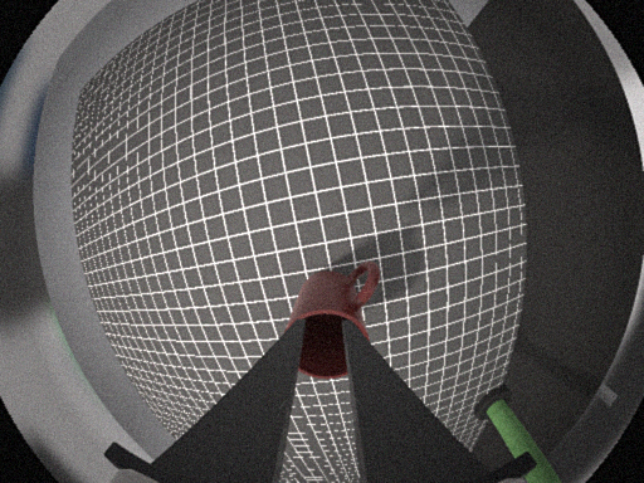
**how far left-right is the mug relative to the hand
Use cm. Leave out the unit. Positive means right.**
+0.3

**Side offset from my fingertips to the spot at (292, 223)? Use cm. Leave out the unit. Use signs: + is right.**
-3.6

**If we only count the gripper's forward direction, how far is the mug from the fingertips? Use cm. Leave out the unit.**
11.7

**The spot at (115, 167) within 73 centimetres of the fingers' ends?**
yes

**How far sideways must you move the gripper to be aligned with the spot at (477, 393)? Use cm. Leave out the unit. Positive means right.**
+28.9

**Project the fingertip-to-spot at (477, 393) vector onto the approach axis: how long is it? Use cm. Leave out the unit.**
12.8

